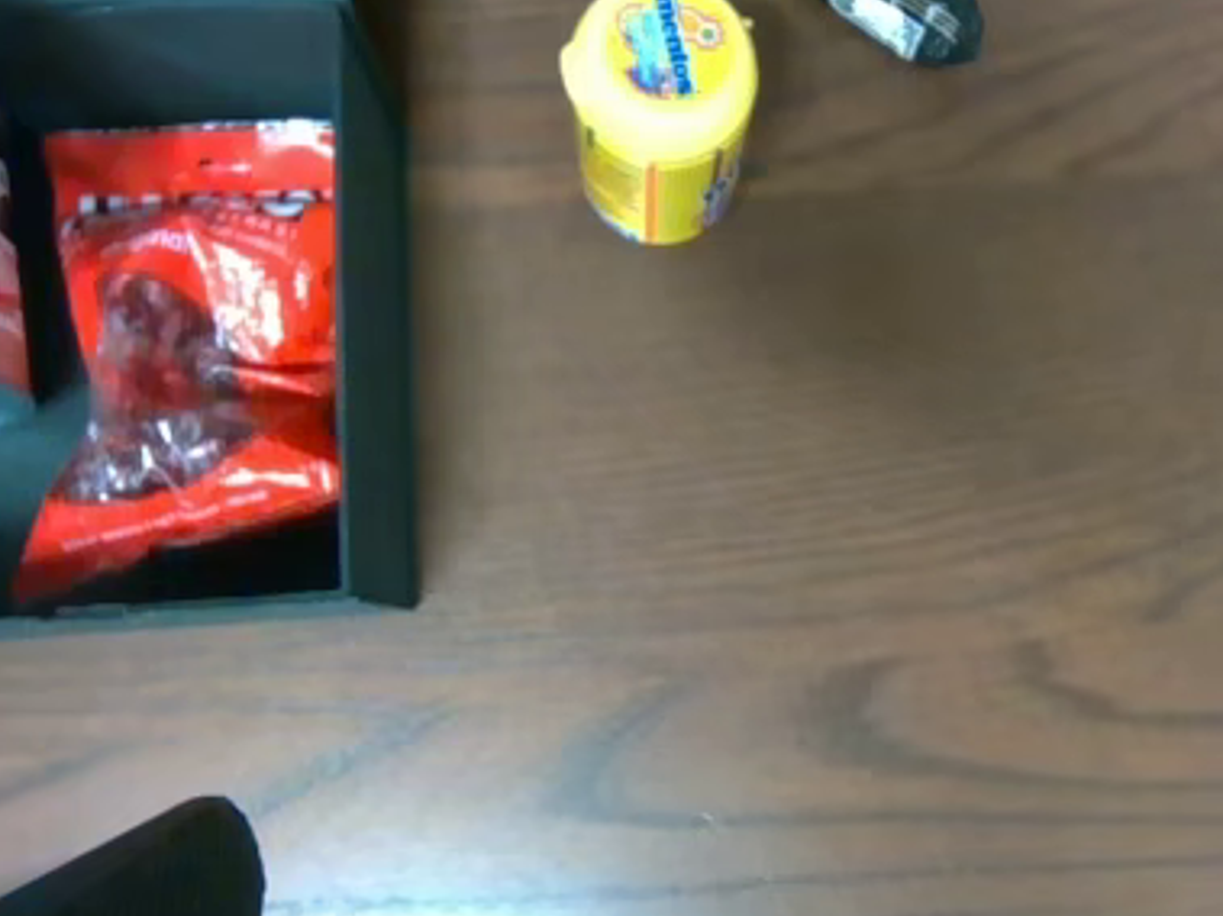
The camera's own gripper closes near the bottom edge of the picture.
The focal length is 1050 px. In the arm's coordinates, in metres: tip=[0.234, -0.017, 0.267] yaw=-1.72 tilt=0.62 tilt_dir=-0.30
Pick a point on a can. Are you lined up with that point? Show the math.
Can: at (656, 59)
Where the gripper would land if it went straight down: (673, 738)
Offset right in the picture ≈ -0.012 m
Offset up in the picture ≈ 0.197 m
Picture right, in the arm's axes = (cos(yaw), sin(yaw)) = (cos(-1.72), sin(-1.72)) = (-0.149, -0.989)
Picture up, in the arm's axes = (-sin(yaw), cos(yaw)) = (0.989, -0.149)
Move = offset right * picture right + offset up * picture up = -0.012 * (-0.149, -0.989) + 0.197 * (0.989, -0.149) = (0.197, -0.017) m
New position = tip + move = (0.234, -0.017) + (0.197, -0.017) = (0.431, -0.034) m
Distance to move = sqrt(0.197^2 + (-0.017)^2) = 0.198 m
Lined up (within 0.02 m)? 0.198 >= 0.02, so no
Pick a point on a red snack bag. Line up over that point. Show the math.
Red snack bag: at (198, 220)
Where the gripper would land if it went straight down: (673, 738)
Offset right in the picture ≈ -0.157 m
Offset up in the picture ≈ 0.161 m
Picture right, in the arm's axes = (cos(yaw), sin(yaw)) = (cos(-1.72), sin(-1.72)) = (-0.149, -0.989)
Picture up, in the arm's axes = (-sin(yaw), cos(yaw)) = (0.989, -0.149)
Move = offset right * picture right + offset up * picture up = -0.157 * (-0.149, -0.989) + 0.161 * (0.989, -0.149) = (0.183, 0.131) m
New position = tip + move = (0.234, -0.017) + (0.183, 0.131) = (0.417, 0.114) m
Distance to move = sqrt(0.183^2 + 0.131^2) = 0.225 m
Lined up to begin with (within 0.02 m)? 0.225 >= 0.02, so no
